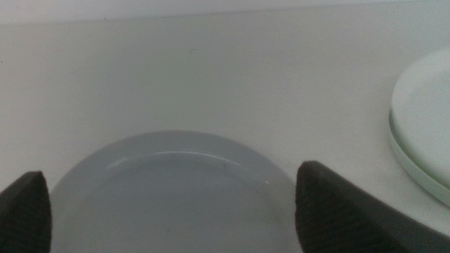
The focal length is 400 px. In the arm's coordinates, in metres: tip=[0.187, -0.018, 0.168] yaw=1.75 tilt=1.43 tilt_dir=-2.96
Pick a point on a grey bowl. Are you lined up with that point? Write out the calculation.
Grey bowl: pixel (172, 194)
Where the gripper would land if lowered straight down: below the picture
Error right in the picture ≈ 0.002 m
Error up in the picture ≈ 0.144 m
Picture right, in the arm's axes = (cos(yaw), sin(yaw)) = (cos(1.75), sin(1.75)) = (-0.178, 0.984)
Picture up, in the arm's axes = (-sin(yaw), cos(yaw)) = (-0.984, -0.178)
Move = error right · picture right + error up · picture up = 0.002 · (-0.178, 0.984) + 0.144 · (-0.984, -0.178) = (-0.142, -0.024) m
Target = tip + move = (0.187, -0.018) + (-0.142, -0.024) = (0.045, -0.042) m
Distance to move = √((-0.142)² + (-0.024)²) = 0.144 m
Lined up (within 0.02 m)? 0.144 ≥ 0.02, so no
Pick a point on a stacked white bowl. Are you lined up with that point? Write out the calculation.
Stacked white bowl: pixel (424, 105)
Where the gripper would land if lowered straight down: below the picture
Error right in the picture ≈ 0.251 m
Error up in the picture ≈ 0.246 m
Picture right, in the arm's axes = (cos(yaw), sin(yaw)) = (cos(1.75), sin(1.75)) = (-0.178, 0.984)
Picture up, in the arm's axes = (-sin(yaw), cos(yaw)) = (-0.984, -0.178)
Move = error right · picture right + error up · picture up = 0.251 · (-0.178, 0.984) + 0.246 · (-0.984, -0.178) = (-0.287, 0.203) m
Target = tip + move = (0.187, -0.018) + (-0.287, 0.203) = (-0.100, 0.185) m
Distance to move = √((-0.287)² + 0.203²) = 0.352 m
Lined up (within 0.02 m)? 0.352 ≥ 0.02, so no
